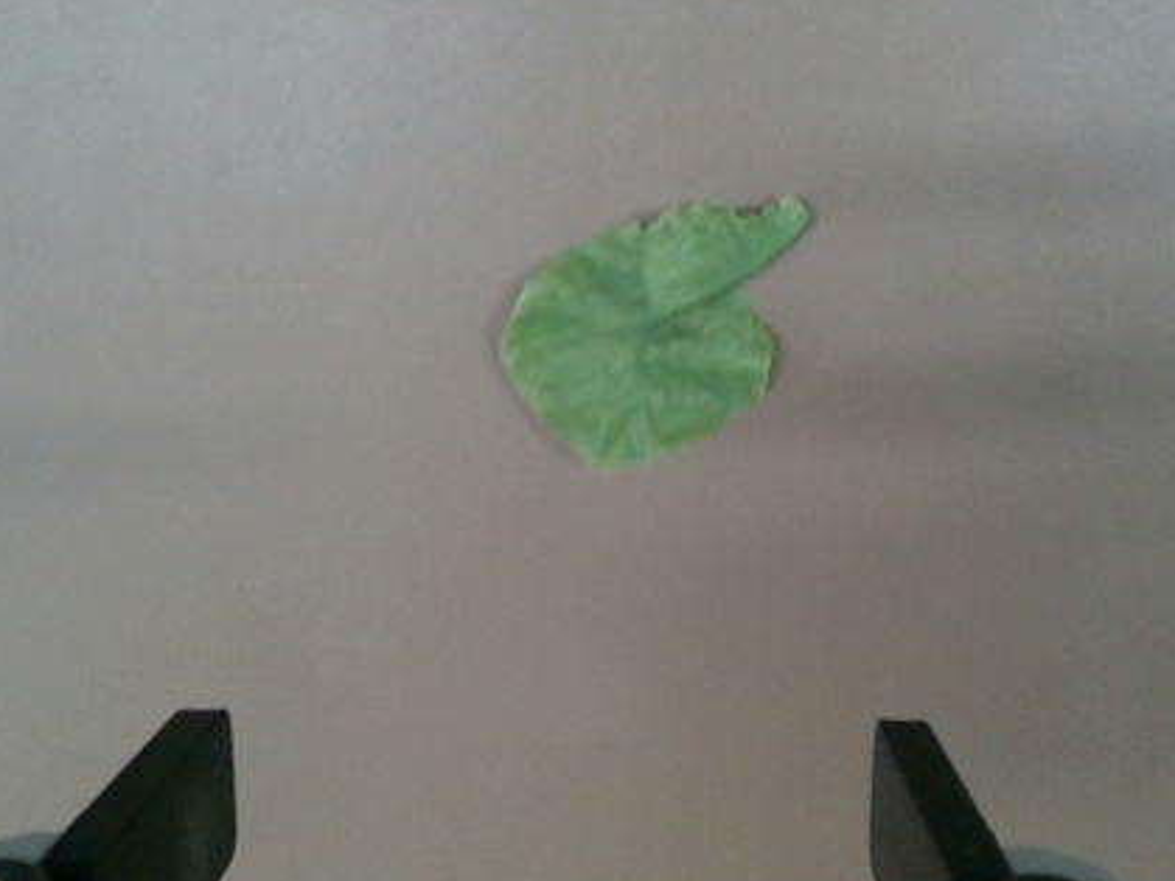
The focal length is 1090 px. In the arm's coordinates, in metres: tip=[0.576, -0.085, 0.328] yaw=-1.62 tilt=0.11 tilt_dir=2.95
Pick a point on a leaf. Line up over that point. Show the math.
Leaf: at (635, 343)
Spot straight below the gripper: (611, 355)
Offset right in the image ≈ 0.011 m
Offset up in the image ≈ 0.006 m
Image right, in the arm's axes = (cos(yaw), sin(yaw)) = (cos(-1.62), sin(-1.62)) = (-0.049, -0.999)
Image up, in the arm's axes = (-sin(yaw), cos(yaw)) = (0.999, -0.049)
Move = offset right × image right + offset up × image up = 0.011 × (-0.049, -0.999) + 0.006 × (0.999, -0.049) = (0.005, -0.011) m
Goal = tip + move = (0.576, -0.085) + (0.005, -0.011) = (0.581, -0.096) m
Distance to move = √(0.005² + (-0.011)²) = 0.012 m
Lined up to begin with (within 0.02 m)? 0.012 < 0.02, so yes
